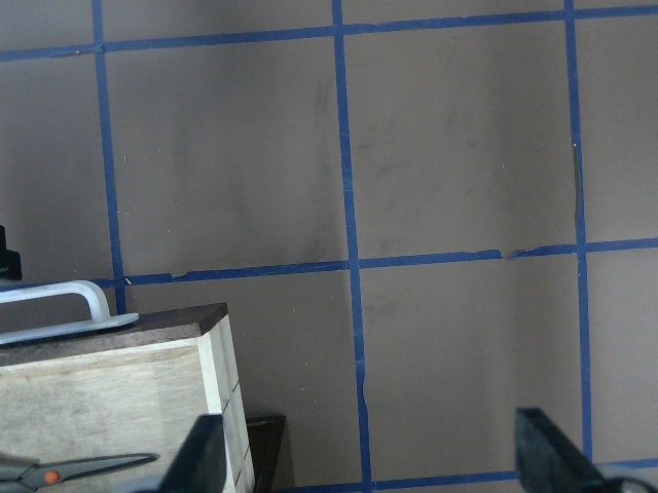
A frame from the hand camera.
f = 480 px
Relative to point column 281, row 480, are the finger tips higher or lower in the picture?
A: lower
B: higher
B

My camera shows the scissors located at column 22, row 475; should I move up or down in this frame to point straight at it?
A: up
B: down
B

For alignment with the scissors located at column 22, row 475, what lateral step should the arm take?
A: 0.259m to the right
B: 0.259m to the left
B

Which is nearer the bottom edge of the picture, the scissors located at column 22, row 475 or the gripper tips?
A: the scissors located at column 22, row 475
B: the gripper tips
A

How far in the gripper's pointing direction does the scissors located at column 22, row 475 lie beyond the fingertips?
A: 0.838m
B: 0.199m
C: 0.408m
B

